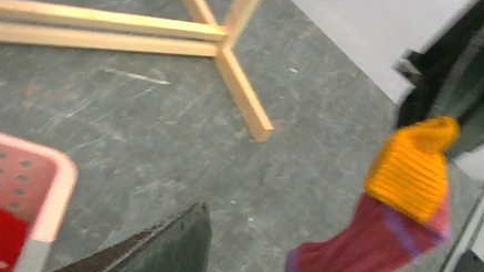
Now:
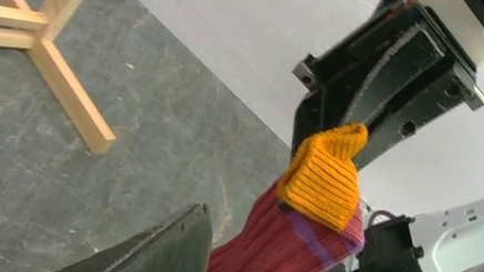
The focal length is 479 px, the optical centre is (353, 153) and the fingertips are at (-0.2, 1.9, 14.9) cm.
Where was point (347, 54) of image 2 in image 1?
[441, 47]
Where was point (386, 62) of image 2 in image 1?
[475, 53]
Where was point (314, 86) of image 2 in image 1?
[417, 81]
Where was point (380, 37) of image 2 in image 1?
[469, 27]
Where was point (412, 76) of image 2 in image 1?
out of view
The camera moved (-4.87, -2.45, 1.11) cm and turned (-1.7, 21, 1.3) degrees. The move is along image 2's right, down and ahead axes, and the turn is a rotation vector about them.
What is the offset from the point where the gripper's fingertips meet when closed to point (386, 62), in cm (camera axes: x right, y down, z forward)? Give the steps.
Match in image 1: (475, 53)
Lens distortion: small
With the camera's turn undone = (475, 53) rotated by (1.7, -21, -1.3) degrees = (294, 40)
Shift in x = 294 - 386 = -92 px
Pixels from centre = 294 - 353 = -59 px
Depth = (focal length * move right - pixels from centre * move ahead) / shift = (479 * (-4.87) - (-59) * 1.11) / (-92) = (-2332.73 - (-65.49)) / (-92) = -2267.24 / (-92) = 24.6 cm
Right of the camera = (x - centre x) * depth / focal length = (386 - 353) * 24.6 / 479 = 1.7 cm
Down from the camera = (y - centre y) * depth / focal length = (62 - 153) * 24.6 / 479 = -4.7 cm
Offset = (right, down, depth) - fingertips = (1.7, -4.7, 24.6) - (-0.2, 1.9, 14.9) = (1.9, -6.6, 9.7) cm
Would the fingertips close on that exact spot? no
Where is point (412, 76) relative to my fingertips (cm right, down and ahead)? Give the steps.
Match in image 1: out of view, so can't triangulate
Depth: about 25.8 cm
Right of the camera = (x - centre x) * depth / focal length = (412 - 353) * 25.8 / 479 = 3.2 cm
Down from the camera = (y - centre y) * depth / focal length = (76 - 153) * 25.8 / 479 = -4.1 cm
Offset = (right, down, depth) - fingertips = (3.2, -4.1, 25.8) - (-0.2, 1.9, 14.9) = (3.4, -6.0, 10.9) cm
Would the fingertips close on that exact spot? no
